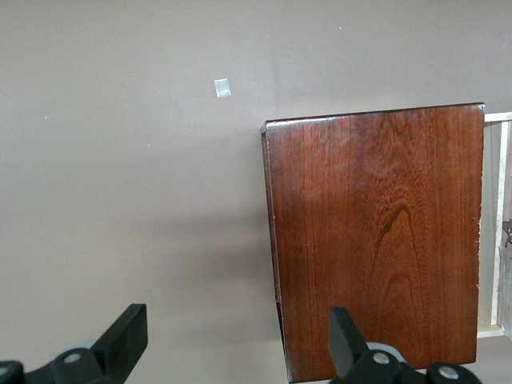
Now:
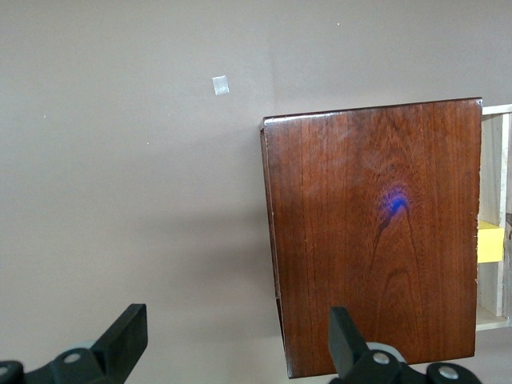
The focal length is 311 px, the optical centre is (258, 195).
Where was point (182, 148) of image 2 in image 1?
[183, 150]
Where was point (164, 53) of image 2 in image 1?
[166, 55]
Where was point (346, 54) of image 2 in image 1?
[347, 57]
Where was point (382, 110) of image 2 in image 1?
[385, 115]
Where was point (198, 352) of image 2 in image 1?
[197, 355]
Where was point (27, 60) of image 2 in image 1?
[29, 61]
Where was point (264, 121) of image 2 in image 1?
[266, 124]
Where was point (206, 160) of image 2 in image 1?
[207, 162]
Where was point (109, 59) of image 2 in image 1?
[111, 61]
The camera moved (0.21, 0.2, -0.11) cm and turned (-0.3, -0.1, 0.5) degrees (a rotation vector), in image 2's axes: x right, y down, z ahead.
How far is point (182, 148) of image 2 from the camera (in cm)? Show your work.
In image 1: (183, 150)
Lens distortion: small
Corrected for the turn = (183, 150) rotated by (0.3, 0.1, -0.5) degrees = (183, 149)
Parallax in x = 183 − 182 = 1 px, too small to triangulate
Estimated depth ≈ 55.8 cm
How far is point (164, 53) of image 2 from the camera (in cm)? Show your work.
In image 1: (166, 55)
Lens distortion: small
Corrected for the turn = (166, 55) rotated by (0.3, 0.1, -0.5) degrees = (165, 54)
Parallax in x = 165 − 164 = 1 px, too small to triangulate
Estimated depth ≈ 52.8 cm
